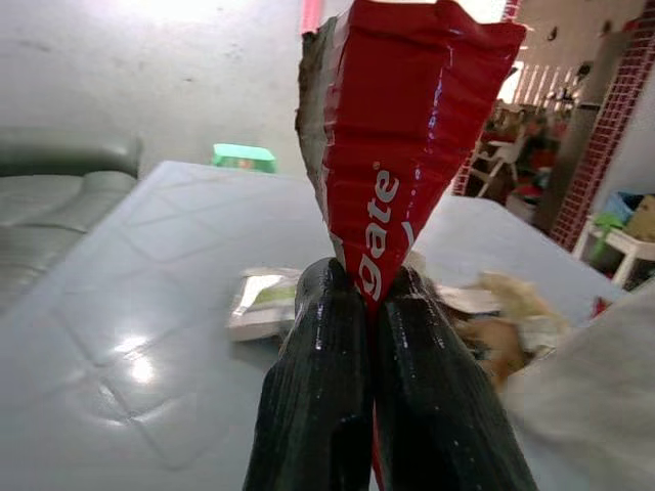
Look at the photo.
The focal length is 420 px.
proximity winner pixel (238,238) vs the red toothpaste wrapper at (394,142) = The red toothpaste wrapper at (394,142).
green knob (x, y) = Not visible.
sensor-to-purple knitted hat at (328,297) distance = Not in this picture.
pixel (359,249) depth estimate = 7.7cm.
